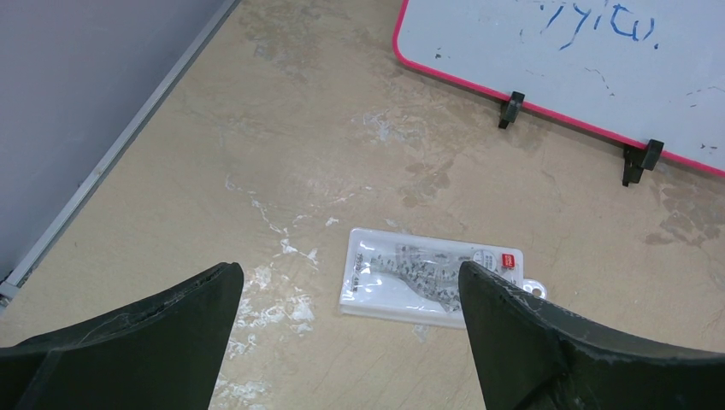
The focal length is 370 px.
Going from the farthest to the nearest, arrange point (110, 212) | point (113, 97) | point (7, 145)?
point (113, 97), point (110, 212), point (7, 145)

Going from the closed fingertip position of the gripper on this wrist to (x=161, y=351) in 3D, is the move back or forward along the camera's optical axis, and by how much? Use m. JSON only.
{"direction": "back", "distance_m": 0.058}

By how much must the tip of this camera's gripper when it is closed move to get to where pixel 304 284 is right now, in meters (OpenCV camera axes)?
(-0.051, 0.045, 0.193)

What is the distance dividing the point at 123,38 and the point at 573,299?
50.8 cm

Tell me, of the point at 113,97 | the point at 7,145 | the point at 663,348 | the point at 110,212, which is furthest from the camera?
the point at 113,97

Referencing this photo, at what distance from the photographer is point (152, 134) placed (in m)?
0.371

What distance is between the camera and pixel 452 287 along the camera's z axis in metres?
0.351

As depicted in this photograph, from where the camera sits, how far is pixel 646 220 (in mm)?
396

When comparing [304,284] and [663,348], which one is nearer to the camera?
[663,348]

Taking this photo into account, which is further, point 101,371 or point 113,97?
point 113,97

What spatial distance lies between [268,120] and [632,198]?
407 millimetres

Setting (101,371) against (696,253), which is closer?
(101,371)

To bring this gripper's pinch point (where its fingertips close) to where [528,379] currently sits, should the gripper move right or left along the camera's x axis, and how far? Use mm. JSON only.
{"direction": "right", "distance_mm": 46}

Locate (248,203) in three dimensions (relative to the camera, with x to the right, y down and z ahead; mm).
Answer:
(-117, -5, 358)

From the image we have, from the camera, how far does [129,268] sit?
1.081 feet

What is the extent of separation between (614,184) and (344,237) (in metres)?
0.306

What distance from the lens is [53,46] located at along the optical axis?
0.295 m

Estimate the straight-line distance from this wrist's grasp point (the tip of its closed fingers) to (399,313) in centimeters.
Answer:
20.8

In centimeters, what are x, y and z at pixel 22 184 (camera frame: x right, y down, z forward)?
(-30.2, -2.1, 31.8)

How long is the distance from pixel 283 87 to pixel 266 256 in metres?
0.188

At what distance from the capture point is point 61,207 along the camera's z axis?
36.3 centimetres

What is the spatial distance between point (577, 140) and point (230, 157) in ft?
1.260

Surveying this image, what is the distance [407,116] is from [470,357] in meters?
0.254

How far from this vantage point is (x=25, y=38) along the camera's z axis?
0.274 m

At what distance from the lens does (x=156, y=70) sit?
40.5cm

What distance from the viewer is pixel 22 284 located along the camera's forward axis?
1.076 feet

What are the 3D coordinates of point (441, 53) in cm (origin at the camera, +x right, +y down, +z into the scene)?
(7.8, -16.5, 39.0)
